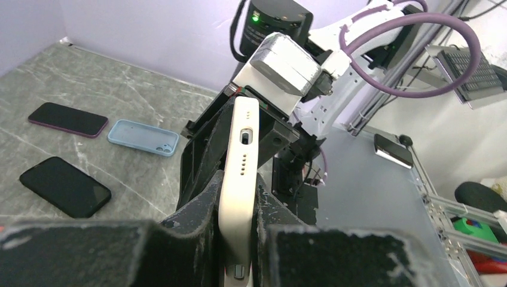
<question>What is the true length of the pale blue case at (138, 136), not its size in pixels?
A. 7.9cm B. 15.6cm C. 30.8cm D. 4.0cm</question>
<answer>B</answer>
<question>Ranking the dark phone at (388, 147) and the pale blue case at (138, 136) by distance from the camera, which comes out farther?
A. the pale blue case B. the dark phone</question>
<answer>B</answer>
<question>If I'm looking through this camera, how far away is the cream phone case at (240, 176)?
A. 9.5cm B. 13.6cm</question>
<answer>A</answer>
